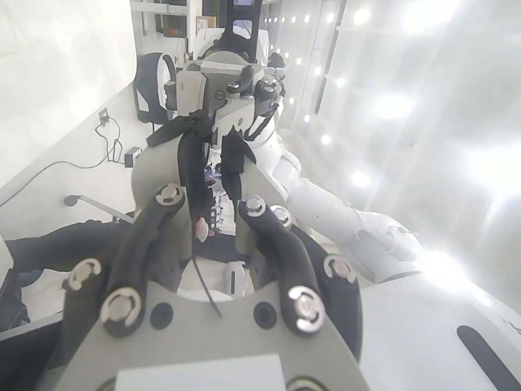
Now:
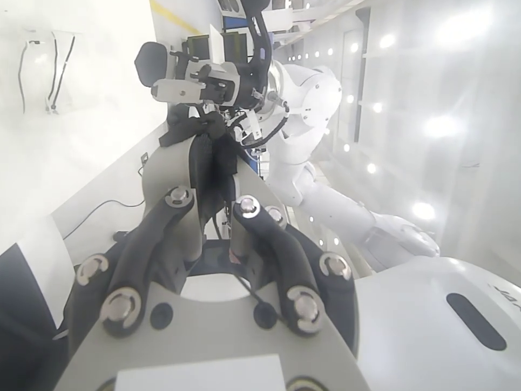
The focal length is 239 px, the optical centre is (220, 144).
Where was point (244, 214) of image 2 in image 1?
moved
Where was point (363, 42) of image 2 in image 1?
[339, 14]
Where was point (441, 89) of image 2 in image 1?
[399, 73]
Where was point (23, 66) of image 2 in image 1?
out of view
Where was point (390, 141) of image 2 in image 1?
[346, 117]
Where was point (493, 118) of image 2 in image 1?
[435, 105]
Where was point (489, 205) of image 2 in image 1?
[415, 180]
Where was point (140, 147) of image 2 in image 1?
[95, 102]
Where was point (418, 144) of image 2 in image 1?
[369, 122]
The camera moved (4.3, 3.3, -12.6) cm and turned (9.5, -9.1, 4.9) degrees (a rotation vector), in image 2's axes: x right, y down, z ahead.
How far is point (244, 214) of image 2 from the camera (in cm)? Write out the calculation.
Same point in image 1: it moved, so can't triangulate
Estimated depth ≈ 8.8 cm
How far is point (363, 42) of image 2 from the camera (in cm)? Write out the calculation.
Same point in image 1: (339, 14)
Lens distortion: small
Without the rotation = (339, 14) rotated by (-9.5, 9.1, -4.9) degrees = (368, 41)
Shift in x = 368 - 363 = 5 px, too small to triangulate
Estimated depth ≈ 550.1 cm
